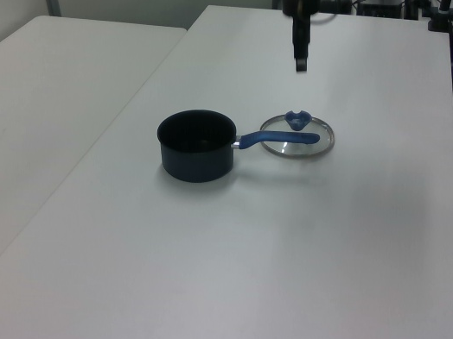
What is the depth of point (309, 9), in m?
1.02
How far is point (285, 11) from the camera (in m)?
1.04
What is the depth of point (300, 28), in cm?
103.3
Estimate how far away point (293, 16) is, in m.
1.03
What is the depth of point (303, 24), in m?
1.03
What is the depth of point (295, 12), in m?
1.02
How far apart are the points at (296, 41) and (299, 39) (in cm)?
0.7
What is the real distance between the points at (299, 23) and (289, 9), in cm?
3.4
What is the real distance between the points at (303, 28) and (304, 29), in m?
0.008
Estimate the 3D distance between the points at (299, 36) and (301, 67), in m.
0.08
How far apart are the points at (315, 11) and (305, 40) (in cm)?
6.0
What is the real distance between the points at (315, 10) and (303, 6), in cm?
2.8
